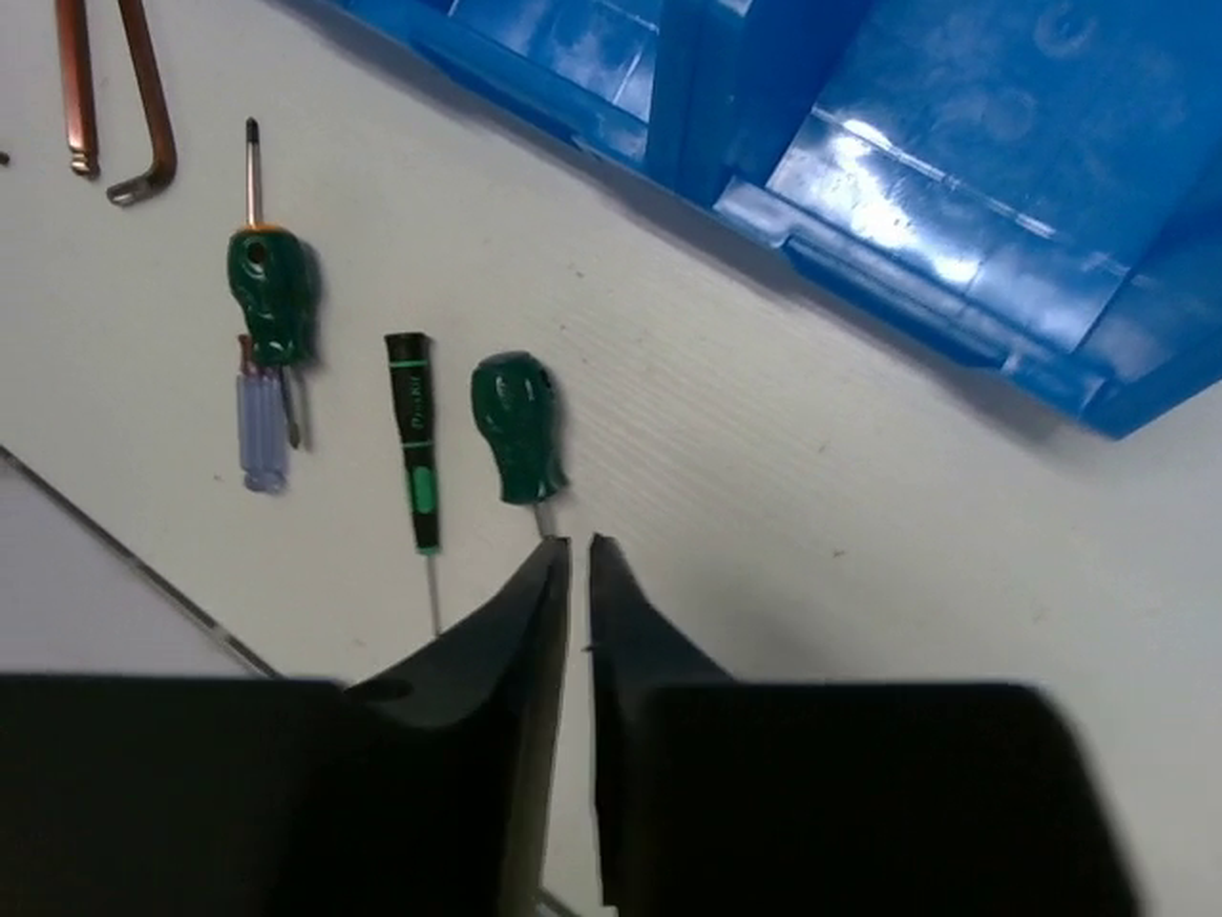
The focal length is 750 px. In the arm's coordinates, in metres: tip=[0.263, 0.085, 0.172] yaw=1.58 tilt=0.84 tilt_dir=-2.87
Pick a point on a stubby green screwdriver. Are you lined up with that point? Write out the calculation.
Stubby green screwdriver: pixel (510, 383)
Spot straight below the gripper: (704, 478)
Offset right in the picture ~ -0.072 m
Offset up in the picture ~ 0.038 m
Picture right, in the arm's axes = (cos(yaw), sin(yaw)) = (cos(1.58), sin(1.58)) = (-0.009, 1.000)
Picture up, in the arm's axes = (-sin(yaw), cos(yaw)) = (-1.000, -0.009)
Move = offset right * picture right + offset up * picture up = -0.072 * (-0.009, 1.000) + 0.038 * (-1.000, -0.009) = (-0.037, -0.072) m
New position = tip + move = (0.263, 0.085) + (-0.037, -0.072) = (0.226, 0.013) m
Distance to move = sqrt((-0.037)**2 + (-0.072)**2) = 0.081 m
Lined up (within 0.02 m)? 0.081 >= 0.02, so no
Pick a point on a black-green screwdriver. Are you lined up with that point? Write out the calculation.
Black-green screwdriver: pixel (405, 348)
Spot straight below the gripper: (704, 478)
Offset right in the picture ~ -0.127 m
Offset up in the picture ~ 0.052 m
Picture right, in the arm's axes = (cos(yaw), sin(yaw)) = (cos(1.58), sin(1.58)) = (-0.009, 1.000)
Picture up, in the arm's axes = (-sin(yaw), cos(yaw)) = (-1.000, -0.009)
Move = offset right * picture right + offset up * picture up = -0.127 * (-0.009, 1.000) + 0.052 * (-1.000, -0.009) = (-0.051, -0.127) m
New position = tip + move = (0.263, 0.085) + (-0.051, -0.127) = (0.212, -0.042) m
Distance to move = sqrt((-0.051)**2 + (-0.127)**2) = 0.137 m
Lined up (within 0.02 m)? 0.137 >= 0.02, so no
